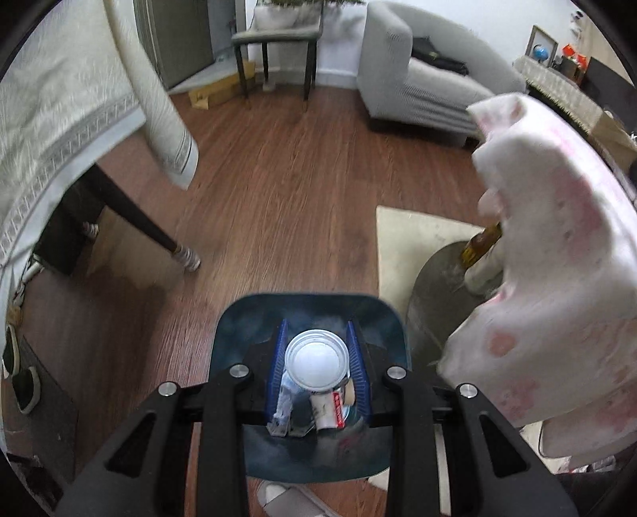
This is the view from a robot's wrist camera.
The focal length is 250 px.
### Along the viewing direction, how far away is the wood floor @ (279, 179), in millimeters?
783 millimeters

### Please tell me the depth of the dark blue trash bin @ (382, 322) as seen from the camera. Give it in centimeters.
30.3 centimeters

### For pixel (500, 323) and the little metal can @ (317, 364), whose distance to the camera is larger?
Pixel (500, 323)

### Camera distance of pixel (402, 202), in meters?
0.757 meters

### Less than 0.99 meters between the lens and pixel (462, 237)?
Yes

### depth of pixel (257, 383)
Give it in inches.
2.9 inches

